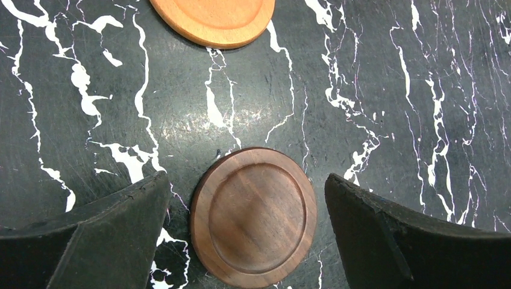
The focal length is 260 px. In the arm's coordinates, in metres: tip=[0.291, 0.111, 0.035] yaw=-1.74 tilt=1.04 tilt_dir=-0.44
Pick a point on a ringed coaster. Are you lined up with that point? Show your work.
Ringed coaster: at (252, 229)
Going straight down, the gripper lands at: (236, 177)
Error right in the picture ≈ 0.011 m
Error up in the picture ≈ -0.032 m
Picture right, in the arm's axes = (cos(yaw), sin(yaw)) = (cos(-1.74), sin(-1.74)) = (-0.168, -0.986)
Picture up, in the arm's axes = (-sin(yaw), cos(yaw)) = (0.986, -0.168)
Move = error right * picture right + error up * picture up = 0.011 * (-0.168, -0.986) + (-0.032) * (0.986, -0.168) = (-0.033, -0.005) m
New position = tip + move = (0.291, 0.111) + (-0.033, -0.005) = (0.258, 0.106) m
Distance to move = sqrt((-0.033)^2 + (-0.005)^2) = 0.033 m
Lined up (within 0.02 m)? 0.033 >= 0.02, so no
